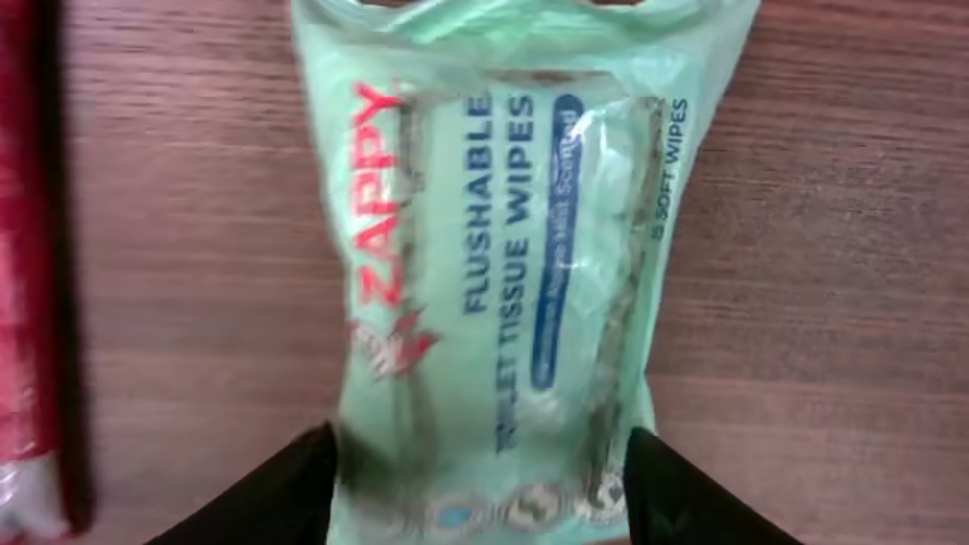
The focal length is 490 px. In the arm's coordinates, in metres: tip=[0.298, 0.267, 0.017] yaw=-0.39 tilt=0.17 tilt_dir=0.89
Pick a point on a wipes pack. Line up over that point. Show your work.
Wipes pack: pixel (500, 288)
Going straight down, the gripper lands at: (478, 451)
Offset right in the picture ≈ 0.003 m
Offset up in the picture ≈ 0.035 m
Picture right, in the arm's axes = (cos(yaw), sin(yaw)) = (cos(-0.39), sin(-0.39)) = (0.925, -0.380)
Picture up, in the arm's axes = (-sin(yaw), cos(yaw)) = (0.380, 0.925)
Move = offset right · picture right + offset up · picture up = 0.003 · (0.925, -0.380) + 0.035 · (0.380, 0.925) = (0.016, 0.031) m
Goal = tip + move = (0.298, 0.267) + (0.016, 0.031) = (0.314, 0.298) m
Length of the move = √(0.016² + 0.031²) = 0.035 m
Lined up before moving (within 0.02 m)? 0.035 ≥ 0.02, so no
